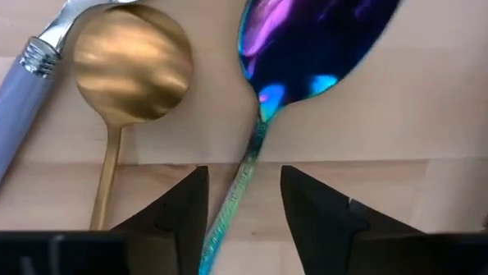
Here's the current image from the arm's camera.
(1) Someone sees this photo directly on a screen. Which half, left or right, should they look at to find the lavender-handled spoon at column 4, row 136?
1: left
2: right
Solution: 1
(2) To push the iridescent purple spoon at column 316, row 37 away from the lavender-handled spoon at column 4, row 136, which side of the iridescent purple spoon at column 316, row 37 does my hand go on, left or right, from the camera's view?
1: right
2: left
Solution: 2
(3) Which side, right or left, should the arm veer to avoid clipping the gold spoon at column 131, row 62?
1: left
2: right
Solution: 2
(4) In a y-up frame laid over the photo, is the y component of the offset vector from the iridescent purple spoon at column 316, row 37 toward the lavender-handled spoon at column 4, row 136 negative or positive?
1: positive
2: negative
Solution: 2
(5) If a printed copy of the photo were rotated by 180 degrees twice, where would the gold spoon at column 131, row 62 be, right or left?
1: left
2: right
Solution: 1
